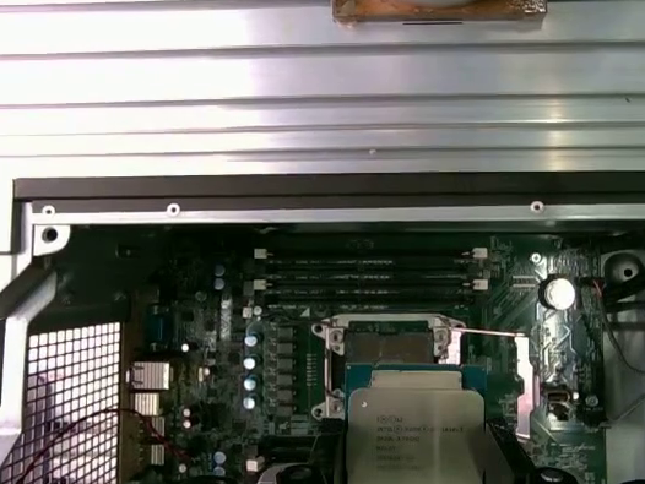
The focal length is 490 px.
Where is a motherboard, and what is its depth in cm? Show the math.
Position in the image: (280, 332)
Edges: (131, 378), (602, 381)
Apparent size = √((602 − 131)² + (381 − 378)²) = 471 px
Physical size ≈ 30.1 cm
Distance from the camera = focal length × physical size / apparent size = 490 × 30.1 / 471 = 31.3 cm
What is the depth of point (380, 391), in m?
0.149
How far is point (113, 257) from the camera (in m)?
0.243
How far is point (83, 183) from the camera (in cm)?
18.5
